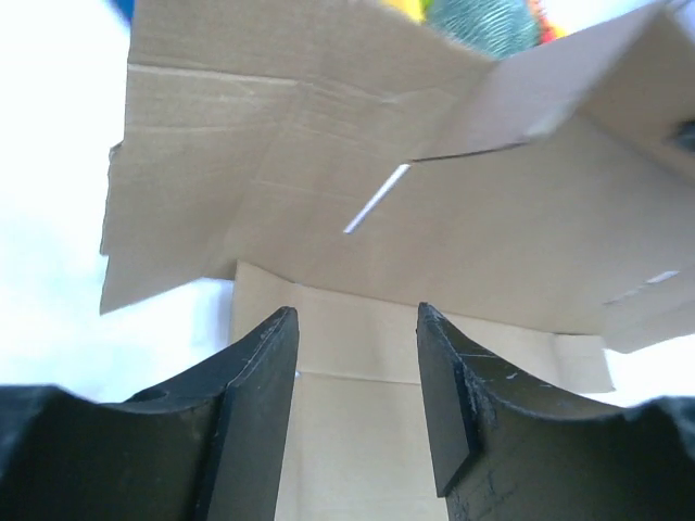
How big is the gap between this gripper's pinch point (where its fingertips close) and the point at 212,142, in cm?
8.6

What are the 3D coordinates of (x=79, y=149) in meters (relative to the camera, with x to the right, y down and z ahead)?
(-0.168, -0.069, 0.259)

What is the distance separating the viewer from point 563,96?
0.136m

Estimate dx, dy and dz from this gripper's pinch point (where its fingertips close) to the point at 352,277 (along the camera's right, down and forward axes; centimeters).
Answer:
(-0.1, -0.9, 13.1)

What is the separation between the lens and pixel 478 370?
8.7cm

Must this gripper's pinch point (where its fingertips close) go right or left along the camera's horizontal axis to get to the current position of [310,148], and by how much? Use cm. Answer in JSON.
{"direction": "left", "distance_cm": 2.0}

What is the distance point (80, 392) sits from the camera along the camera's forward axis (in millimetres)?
207

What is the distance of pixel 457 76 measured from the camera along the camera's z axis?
0.166m

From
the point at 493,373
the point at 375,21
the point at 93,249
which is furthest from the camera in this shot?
the point at 93,249

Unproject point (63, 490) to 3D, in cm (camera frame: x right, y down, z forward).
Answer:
(-2.6, 2.1, 3.8)

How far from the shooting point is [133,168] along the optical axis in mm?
156

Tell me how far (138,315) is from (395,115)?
0.573ft

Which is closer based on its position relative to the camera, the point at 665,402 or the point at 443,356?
the point at 665,402

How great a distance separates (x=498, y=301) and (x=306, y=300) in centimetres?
15.2

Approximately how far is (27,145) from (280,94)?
0.608 ft

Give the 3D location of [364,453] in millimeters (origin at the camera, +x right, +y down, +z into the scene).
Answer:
(7, 120, 264)

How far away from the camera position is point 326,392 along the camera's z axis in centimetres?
26.9

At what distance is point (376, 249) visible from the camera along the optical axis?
0.256 metres

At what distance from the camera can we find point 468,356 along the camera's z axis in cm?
9.6

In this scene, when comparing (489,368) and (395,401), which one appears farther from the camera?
(395,401)

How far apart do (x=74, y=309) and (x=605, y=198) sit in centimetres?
28.9

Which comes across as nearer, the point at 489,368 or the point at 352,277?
the point at 489,368

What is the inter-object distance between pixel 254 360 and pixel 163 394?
2.4 cm

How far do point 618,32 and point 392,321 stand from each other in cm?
22.2

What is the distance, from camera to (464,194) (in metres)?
0.222

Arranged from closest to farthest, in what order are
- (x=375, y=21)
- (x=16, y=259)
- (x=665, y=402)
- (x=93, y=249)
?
(x=665, y=402)
(x=375, y=21)
(x=16, y=259)
(x=93, y=249)

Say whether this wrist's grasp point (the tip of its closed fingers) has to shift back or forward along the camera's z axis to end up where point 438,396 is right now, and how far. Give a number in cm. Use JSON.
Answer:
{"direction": "back", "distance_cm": 4.2}
